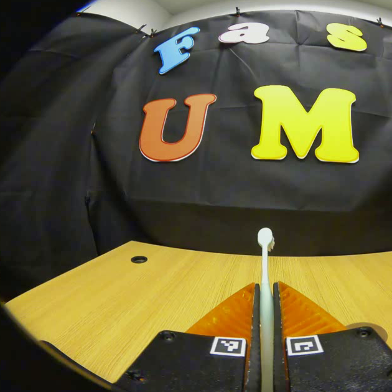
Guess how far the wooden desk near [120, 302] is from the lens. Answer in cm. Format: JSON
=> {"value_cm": 34.9}
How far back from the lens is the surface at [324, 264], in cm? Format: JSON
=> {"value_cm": 44.0}
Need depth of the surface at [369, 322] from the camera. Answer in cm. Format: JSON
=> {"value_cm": 17.6}
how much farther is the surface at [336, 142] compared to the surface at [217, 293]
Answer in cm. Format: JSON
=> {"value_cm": 10.1}
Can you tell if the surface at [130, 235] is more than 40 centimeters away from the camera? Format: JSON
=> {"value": true}
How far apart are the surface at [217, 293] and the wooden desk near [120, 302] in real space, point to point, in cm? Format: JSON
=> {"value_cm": 21.6}
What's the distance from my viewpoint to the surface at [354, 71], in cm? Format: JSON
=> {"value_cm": 44.6}
